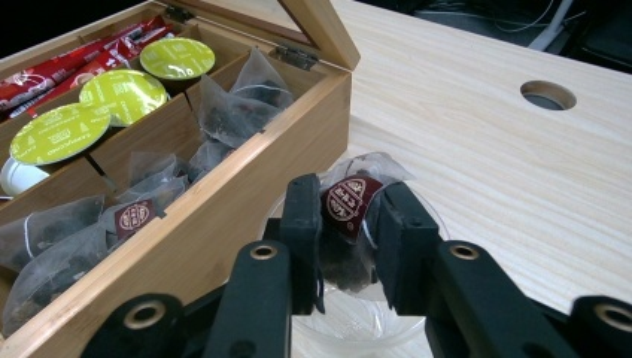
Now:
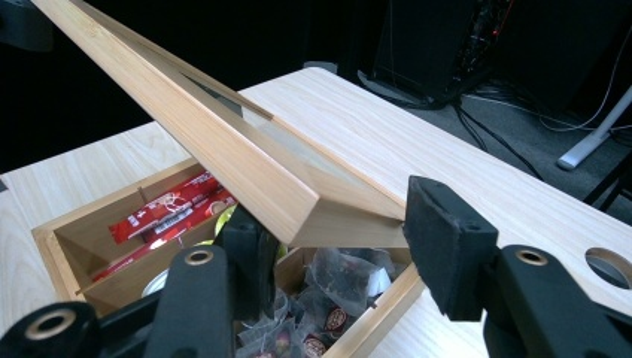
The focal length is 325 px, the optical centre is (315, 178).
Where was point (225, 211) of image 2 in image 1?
[92, 79]
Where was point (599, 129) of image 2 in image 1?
[553, 22]
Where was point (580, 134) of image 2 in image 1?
[535, 32]
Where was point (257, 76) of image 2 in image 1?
hidden
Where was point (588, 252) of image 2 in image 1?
[523, 88]
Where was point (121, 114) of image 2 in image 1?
hidden
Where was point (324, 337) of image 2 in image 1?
hidden
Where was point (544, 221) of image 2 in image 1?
[480, 67]
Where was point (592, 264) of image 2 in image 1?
[528, 97]
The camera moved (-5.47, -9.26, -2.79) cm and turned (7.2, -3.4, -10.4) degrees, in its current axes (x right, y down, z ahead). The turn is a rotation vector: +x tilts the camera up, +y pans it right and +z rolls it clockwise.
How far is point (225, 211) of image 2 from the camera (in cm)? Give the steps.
Same point in image 1: (92, 79)
Lens distortion: small
With the camera's turn undone = (92, 79) rotated by (-7.2, 3.4, 10.4) degrees = (143, 91)
Parallax in y = 91 - 211 = -120 px
Pixels from centre = 91 - 178 = -87 px
Depth = (focal length * move down - pixels from centre * move ahead) / parallax = (325 * (-9.26) - (-87) * (-2.79)) / (-120) = (-3009.5 - 242.73) / (-120) = -3252.23 / (-120) = 27.1 cm
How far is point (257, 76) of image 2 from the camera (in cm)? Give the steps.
Same point in image 1: hidden, so can't triangulate
Depth by eye ~ 125.4 cm
